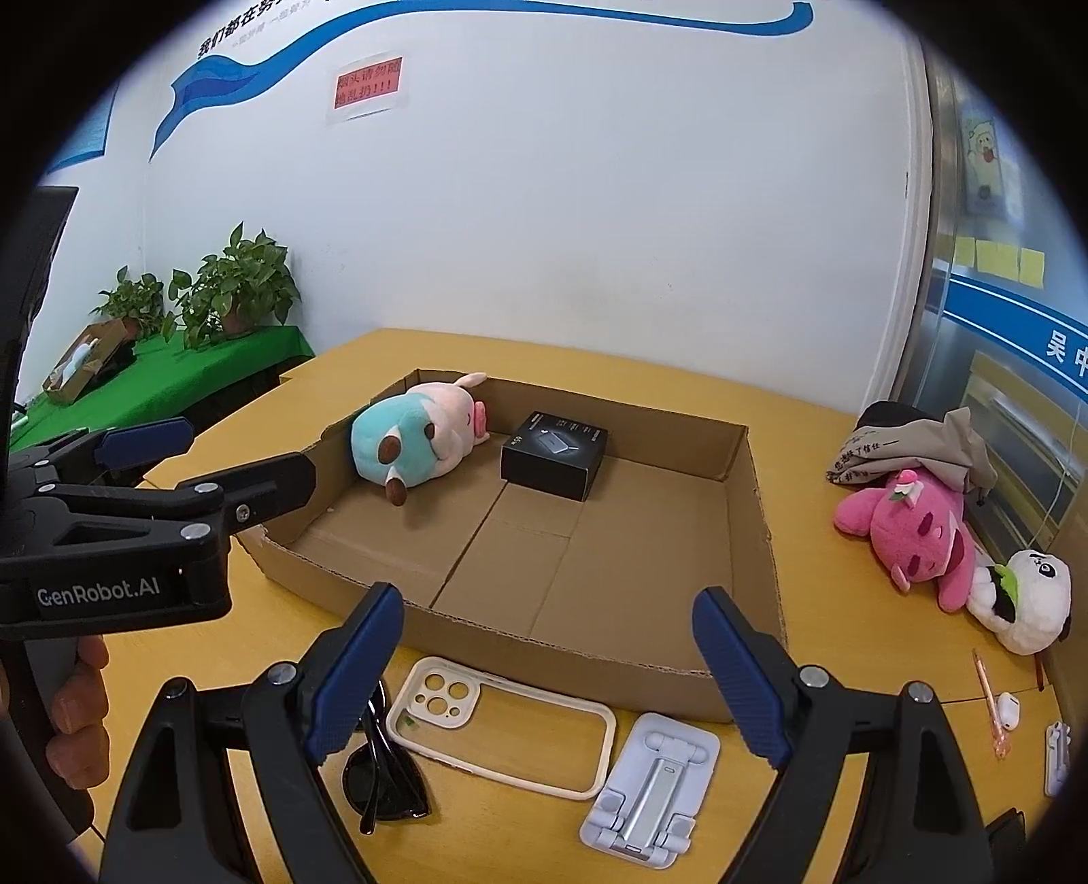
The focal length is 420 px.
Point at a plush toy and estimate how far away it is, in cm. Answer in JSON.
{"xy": [413, 437], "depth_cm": 41.1}
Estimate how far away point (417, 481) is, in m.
0.441
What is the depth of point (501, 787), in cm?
21.2
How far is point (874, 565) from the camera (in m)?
0.401
